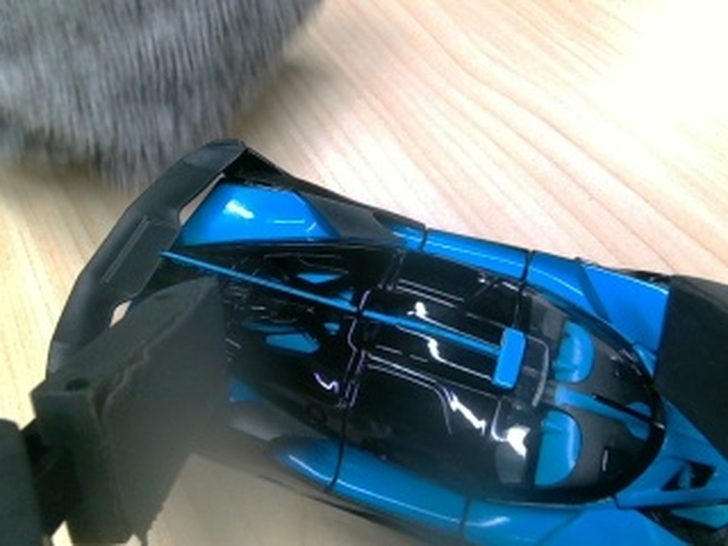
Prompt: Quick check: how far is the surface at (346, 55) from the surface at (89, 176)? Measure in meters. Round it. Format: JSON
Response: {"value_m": 0.10}

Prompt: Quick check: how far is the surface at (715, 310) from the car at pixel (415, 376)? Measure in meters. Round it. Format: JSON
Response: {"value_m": 0.05}

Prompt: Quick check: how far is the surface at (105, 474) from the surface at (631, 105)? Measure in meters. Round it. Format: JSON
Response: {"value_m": 0.18}

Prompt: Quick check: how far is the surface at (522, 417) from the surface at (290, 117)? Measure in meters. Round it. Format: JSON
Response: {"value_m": 0.13}

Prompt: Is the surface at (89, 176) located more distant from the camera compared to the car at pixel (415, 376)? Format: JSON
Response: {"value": true}

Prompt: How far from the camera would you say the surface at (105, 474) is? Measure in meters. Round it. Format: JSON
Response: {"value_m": 0.06}

